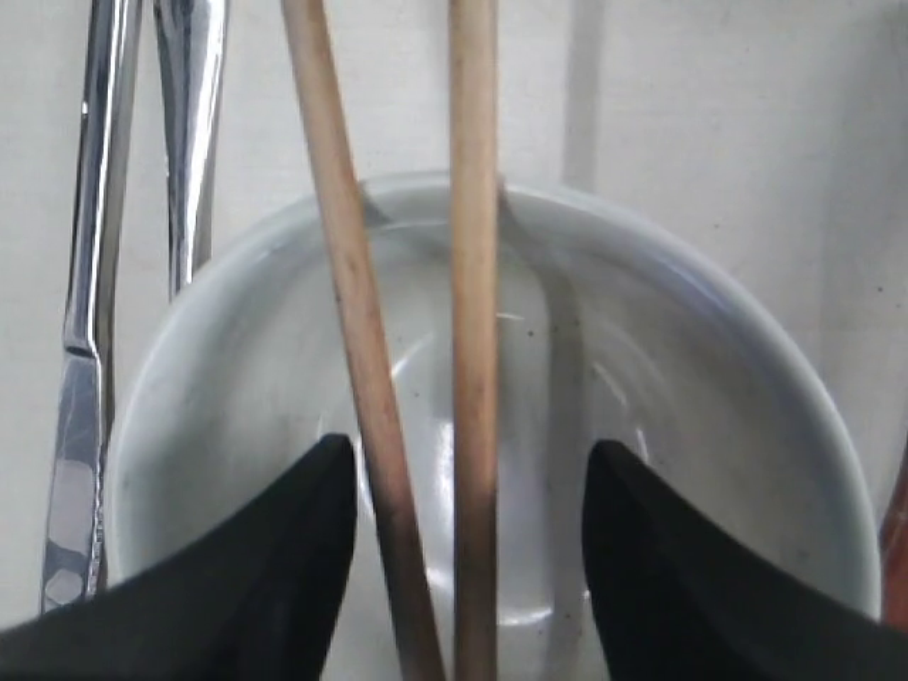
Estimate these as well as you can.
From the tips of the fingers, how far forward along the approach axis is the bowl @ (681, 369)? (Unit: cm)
2.5 centimetres
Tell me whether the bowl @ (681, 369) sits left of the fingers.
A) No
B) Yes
A
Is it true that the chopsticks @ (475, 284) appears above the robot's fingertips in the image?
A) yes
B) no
A
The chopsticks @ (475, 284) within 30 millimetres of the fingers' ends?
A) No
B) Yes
A
